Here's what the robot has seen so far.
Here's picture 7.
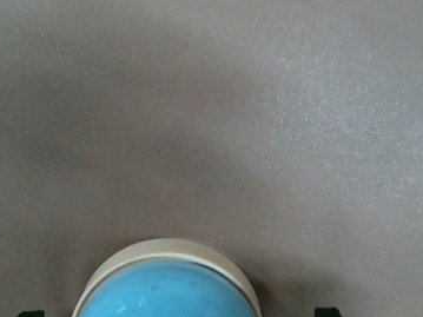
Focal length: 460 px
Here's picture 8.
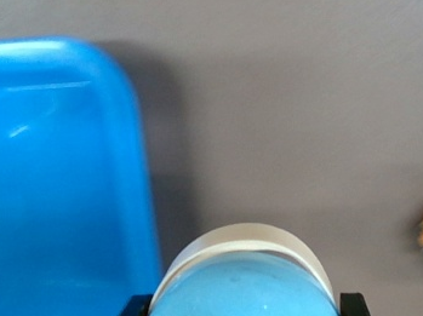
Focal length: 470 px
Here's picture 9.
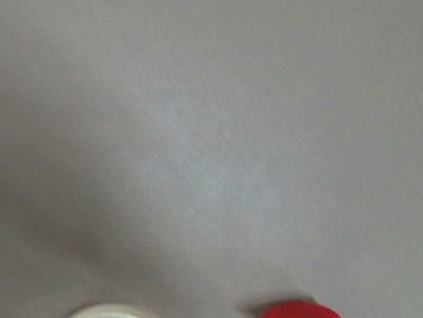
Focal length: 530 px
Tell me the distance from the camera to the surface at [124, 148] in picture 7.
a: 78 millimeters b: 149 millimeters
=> b
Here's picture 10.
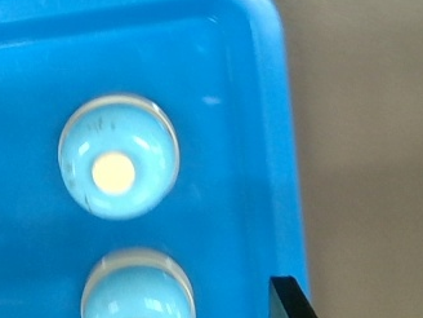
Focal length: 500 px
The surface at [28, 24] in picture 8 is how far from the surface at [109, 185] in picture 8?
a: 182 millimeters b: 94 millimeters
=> b
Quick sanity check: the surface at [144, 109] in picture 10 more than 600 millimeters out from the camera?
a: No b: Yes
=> a
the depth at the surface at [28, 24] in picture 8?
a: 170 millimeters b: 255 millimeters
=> b
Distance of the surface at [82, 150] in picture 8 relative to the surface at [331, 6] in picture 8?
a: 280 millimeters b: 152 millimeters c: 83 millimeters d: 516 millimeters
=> b
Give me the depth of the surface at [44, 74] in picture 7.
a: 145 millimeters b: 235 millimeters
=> a
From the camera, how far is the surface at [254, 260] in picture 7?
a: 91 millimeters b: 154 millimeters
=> b
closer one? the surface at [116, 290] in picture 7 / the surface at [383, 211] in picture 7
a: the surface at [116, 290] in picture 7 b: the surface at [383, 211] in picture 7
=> a
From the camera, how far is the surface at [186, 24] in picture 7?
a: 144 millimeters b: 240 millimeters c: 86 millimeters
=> a
